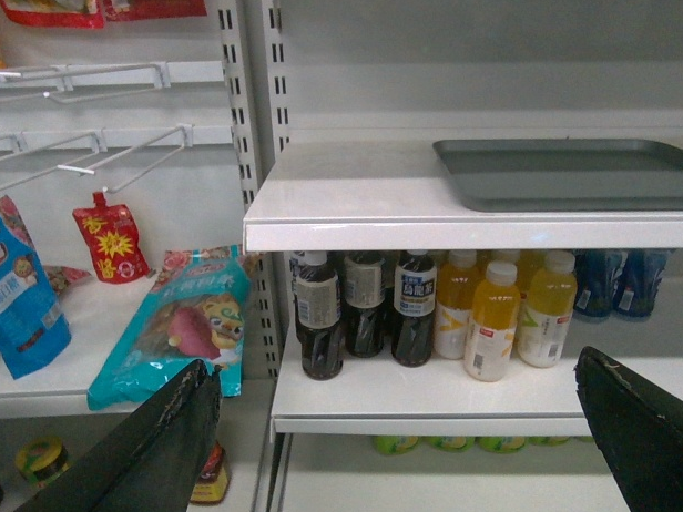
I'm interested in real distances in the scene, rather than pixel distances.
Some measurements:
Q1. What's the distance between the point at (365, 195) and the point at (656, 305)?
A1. 27 in.

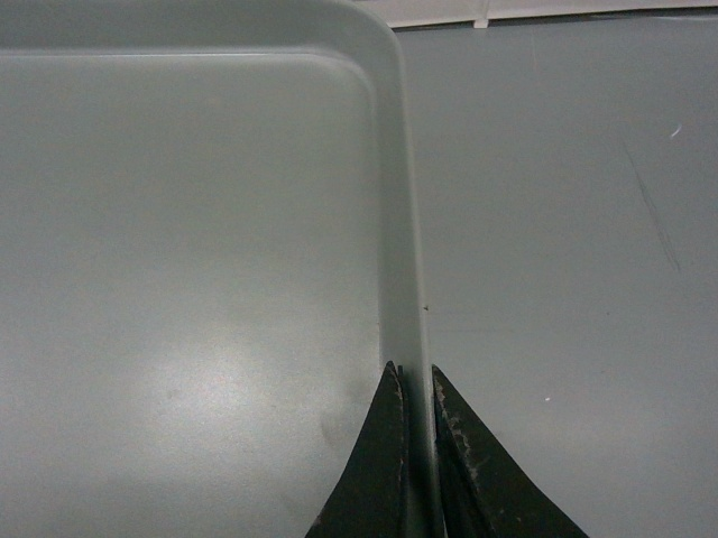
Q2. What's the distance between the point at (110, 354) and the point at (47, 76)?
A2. 4 in.

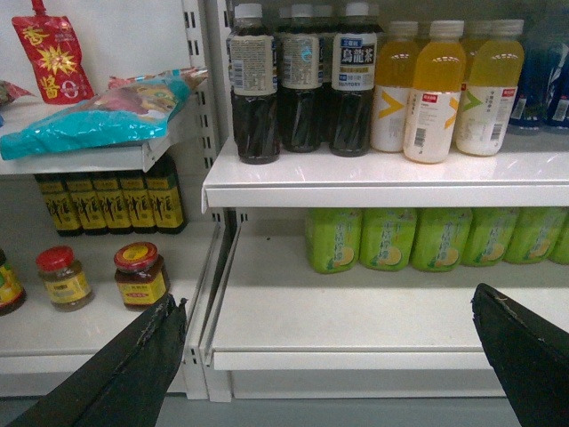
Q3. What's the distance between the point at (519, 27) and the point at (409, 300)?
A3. 18 in.

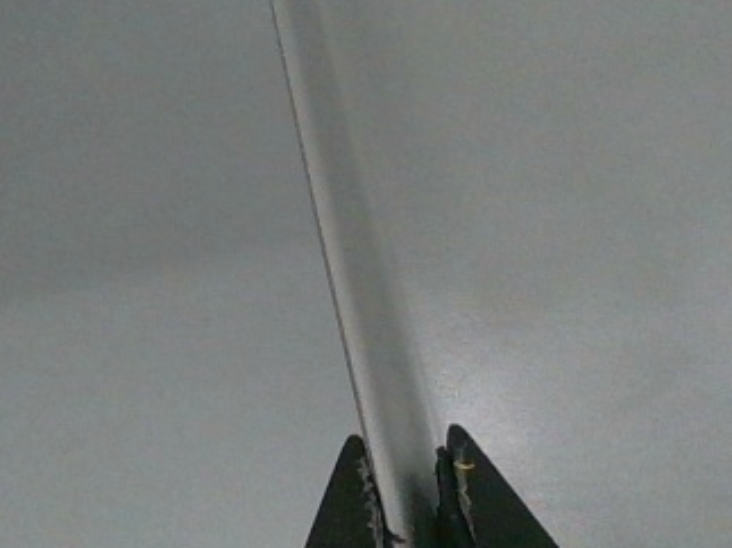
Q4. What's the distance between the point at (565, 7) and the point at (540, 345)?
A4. 2 in.

